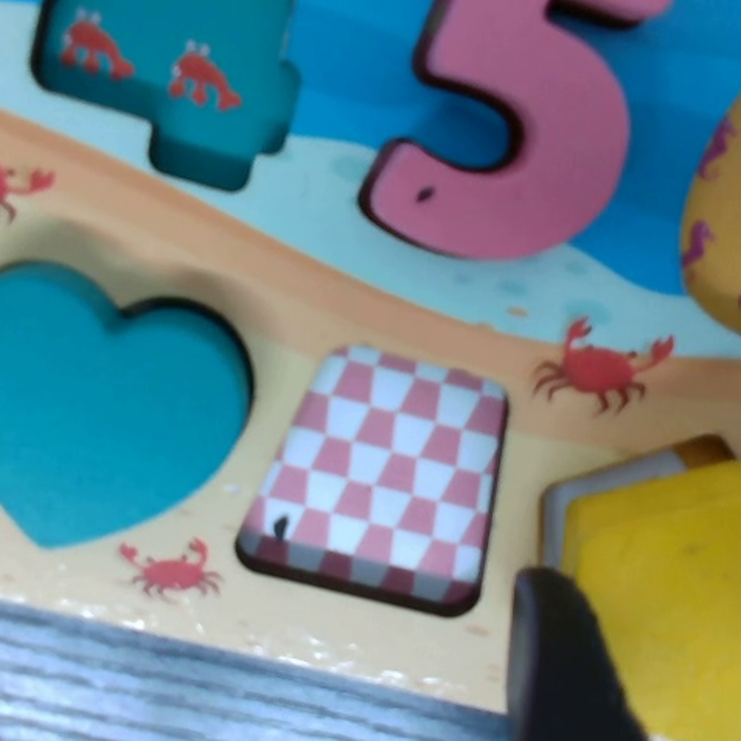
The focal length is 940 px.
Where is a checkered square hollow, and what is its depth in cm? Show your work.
Position in the image: (379, 479)
Edges: (352, 592), (408, 360)
Size in pixels = sqrt((408 - 352)**2 + (592 - 360)**2) = 239 px
True size ~ 2.7 cm
Depth = focal length * true size / size in pixels = 940 * 2.7 / 239 = 10.6 cm
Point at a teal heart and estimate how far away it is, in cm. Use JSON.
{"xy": [84, 398], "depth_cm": 8.9}
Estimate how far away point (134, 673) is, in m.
0.114
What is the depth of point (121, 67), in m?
0.089
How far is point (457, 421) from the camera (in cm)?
10.0
